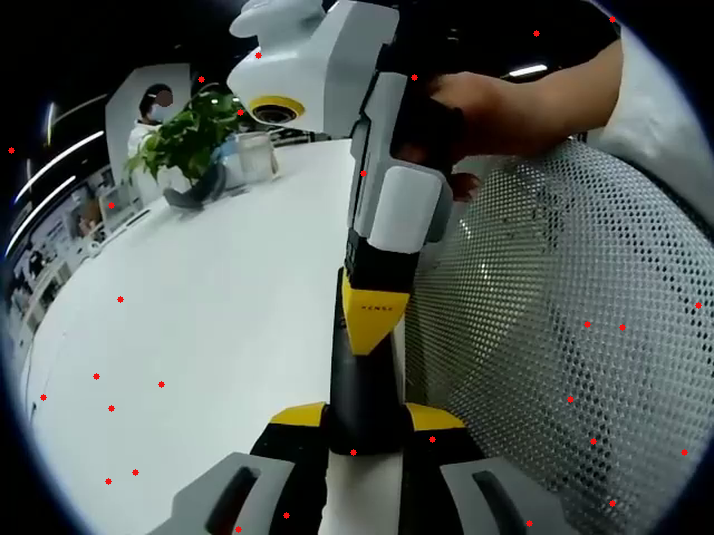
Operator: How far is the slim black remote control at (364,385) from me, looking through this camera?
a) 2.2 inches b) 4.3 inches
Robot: b
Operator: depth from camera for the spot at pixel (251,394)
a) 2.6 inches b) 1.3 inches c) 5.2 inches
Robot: c
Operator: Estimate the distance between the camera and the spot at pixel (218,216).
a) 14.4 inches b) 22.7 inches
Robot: a
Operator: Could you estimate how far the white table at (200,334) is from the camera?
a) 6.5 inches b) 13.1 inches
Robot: a
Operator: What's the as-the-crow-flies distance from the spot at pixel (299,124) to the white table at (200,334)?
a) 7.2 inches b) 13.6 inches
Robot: a
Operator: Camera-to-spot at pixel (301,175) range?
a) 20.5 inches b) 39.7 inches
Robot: a
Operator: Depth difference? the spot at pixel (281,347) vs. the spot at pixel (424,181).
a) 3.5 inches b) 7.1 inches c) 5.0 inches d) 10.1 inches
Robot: a
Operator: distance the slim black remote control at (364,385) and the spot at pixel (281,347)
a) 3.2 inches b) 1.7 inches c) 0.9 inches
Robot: a
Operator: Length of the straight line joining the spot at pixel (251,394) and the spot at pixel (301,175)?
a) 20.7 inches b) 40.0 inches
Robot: a
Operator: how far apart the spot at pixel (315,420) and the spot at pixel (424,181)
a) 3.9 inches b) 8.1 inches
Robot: a
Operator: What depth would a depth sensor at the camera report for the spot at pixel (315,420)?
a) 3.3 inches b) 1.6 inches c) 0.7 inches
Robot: a
